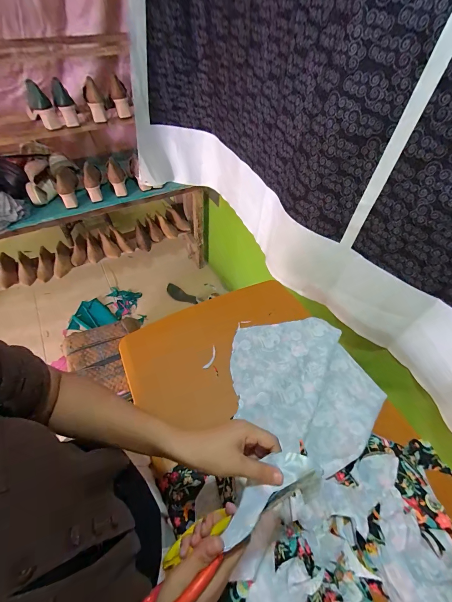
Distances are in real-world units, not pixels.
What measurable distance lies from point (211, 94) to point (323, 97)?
68.9cm

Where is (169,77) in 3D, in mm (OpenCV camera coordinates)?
(-209, -820, 981)

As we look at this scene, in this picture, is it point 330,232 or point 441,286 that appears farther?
point 330,232

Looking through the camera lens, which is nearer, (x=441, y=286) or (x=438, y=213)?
(x=438, y=213)

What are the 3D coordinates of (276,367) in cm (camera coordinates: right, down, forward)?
(11.7, 15.3, 61.4)

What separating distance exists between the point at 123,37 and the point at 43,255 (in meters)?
1.00

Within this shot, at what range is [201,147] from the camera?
107.2 centimetres

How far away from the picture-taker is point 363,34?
440 millimetres

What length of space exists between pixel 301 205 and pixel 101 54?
0.90 meters

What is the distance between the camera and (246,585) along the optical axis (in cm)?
40.2

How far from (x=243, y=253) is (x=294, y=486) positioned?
1.38 m

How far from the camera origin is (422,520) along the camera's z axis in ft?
1.47

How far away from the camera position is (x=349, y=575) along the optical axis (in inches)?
16.29

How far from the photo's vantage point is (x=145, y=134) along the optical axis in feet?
3.65

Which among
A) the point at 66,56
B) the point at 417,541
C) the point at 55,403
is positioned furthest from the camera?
the point at 66,56

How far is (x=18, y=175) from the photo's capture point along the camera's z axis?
3.283 ft

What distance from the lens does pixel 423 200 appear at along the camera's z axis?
49.3 centimetres

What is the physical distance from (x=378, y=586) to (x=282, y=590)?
0.506 ft

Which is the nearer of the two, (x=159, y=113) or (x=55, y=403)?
(x=55, y=403)

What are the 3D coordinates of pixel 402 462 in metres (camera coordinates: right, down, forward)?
(0.322, 0.296, 0.489)

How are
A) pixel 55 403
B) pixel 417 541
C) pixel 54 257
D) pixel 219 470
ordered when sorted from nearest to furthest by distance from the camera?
pixel 219 470 → pixel 55 403 → pixel 417 541 → pixel 54 257

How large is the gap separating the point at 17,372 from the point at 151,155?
118.0 cm

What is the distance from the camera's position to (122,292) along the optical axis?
1.55 m
